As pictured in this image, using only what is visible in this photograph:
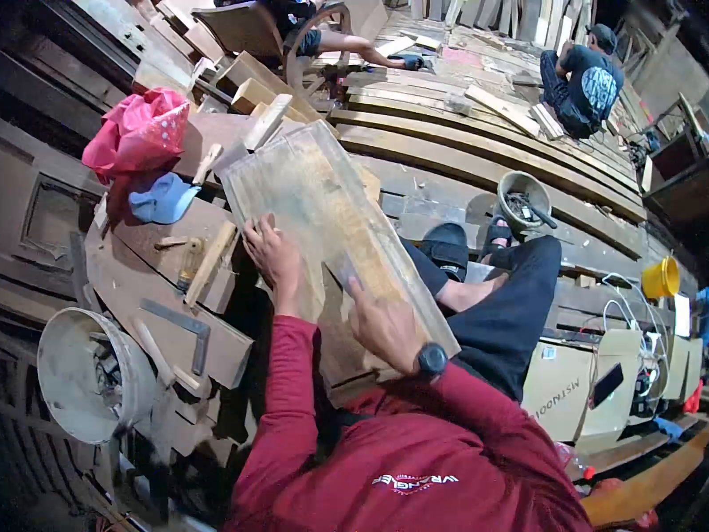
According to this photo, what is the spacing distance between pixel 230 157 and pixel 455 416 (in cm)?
71.6

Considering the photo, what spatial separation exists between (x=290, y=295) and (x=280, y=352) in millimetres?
100

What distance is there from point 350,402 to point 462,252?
16.86 inches

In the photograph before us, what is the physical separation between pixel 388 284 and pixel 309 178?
26.8 cm

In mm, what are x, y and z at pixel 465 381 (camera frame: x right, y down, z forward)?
(171, 179, 370)

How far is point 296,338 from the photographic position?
44.6cm

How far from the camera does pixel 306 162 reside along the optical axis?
0.544 meters

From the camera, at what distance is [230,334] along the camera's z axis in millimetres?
500

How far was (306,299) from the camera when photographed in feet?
1.653

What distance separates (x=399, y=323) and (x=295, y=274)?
7.76 inches

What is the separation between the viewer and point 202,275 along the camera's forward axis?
1.700 ft

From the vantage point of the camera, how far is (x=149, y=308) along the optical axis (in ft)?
1.710

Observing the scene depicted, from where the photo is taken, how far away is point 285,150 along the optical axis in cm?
55.2

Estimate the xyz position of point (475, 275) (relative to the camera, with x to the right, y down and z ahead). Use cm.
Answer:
(34.8, 2.7, 72.9)

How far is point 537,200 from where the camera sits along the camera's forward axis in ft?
3.596

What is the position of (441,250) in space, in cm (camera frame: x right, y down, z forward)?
(21.0, -3.8, 63.1)

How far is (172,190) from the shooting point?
1.966ft
